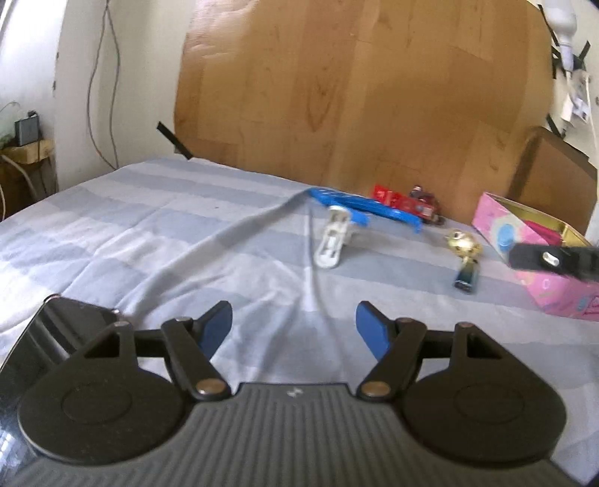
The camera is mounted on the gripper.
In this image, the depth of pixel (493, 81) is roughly 0.352 m.
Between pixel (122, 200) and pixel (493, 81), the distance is 0.652 m.
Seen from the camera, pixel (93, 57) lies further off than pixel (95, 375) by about 0.328 m.
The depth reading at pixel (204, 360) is 0.071 m.
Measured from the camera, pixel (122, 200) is 0.324 m away.
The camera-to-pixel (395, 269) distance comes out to 0.276 m.
